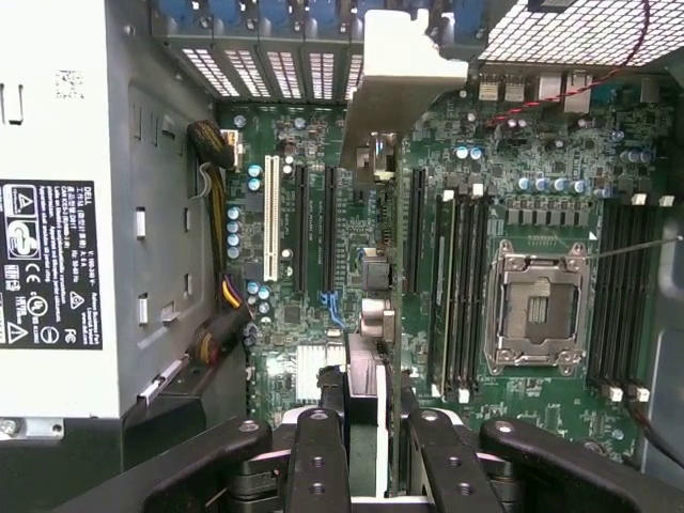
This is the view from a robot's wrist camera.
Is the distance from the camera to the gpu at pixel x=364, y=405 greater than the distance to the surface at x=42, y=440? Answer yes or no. No
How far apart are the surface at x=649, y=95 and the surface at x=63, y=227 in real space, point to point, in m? 0.344 metres
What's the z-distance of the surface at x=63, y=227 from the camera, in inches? 6.1 inches
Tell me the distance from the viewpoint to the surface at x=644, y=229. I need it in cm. 30.5 centimetres
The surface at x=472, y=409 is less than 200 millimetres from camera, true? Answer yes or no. No
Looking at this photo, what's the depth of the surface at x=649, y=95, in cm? 27.5 centimetres
